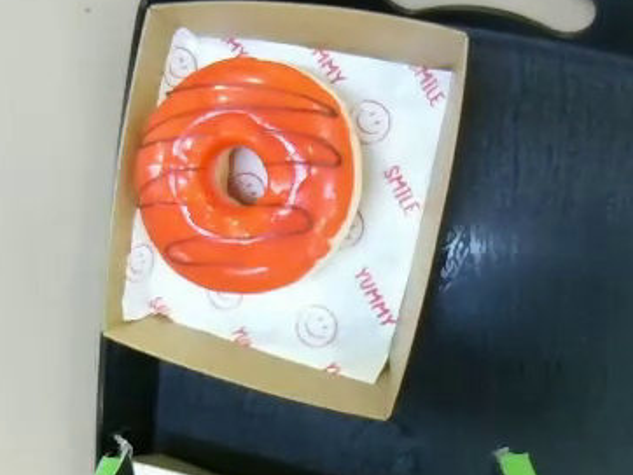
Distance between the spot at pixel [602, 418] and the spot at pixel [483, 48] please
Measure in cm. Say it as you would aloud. Sixteen centimetres.
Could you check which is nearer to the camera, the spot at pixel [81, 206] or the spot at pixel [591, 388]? The spot at pixel [591, 388].
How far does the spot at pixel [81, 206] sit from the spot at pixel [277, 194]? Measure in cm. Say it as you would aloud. Thirteen centimetres.
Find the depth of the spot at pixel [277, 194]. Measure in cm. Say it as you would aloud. Twenty-three centimetres.
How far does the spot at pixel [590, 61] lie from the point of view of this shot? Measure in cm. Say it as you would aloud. Twenty-three centimetres.
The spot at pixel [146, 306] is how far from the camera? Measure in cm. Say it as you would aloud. Twenty-seven centimetres.
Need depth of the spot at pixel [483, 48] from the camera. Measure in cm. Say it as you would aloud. Twenty-four centimetres.
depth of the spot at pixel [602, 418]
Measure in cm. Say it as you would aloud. Twenty-four centimetres.
